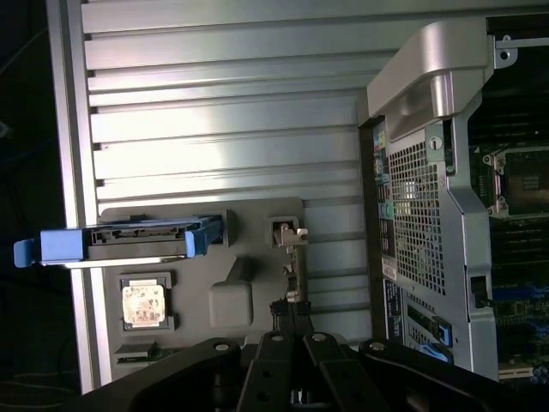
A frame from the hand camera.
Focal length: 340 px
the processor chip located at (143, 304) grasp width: 0.04 meters
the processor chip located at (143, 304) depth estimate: 0.35 meters
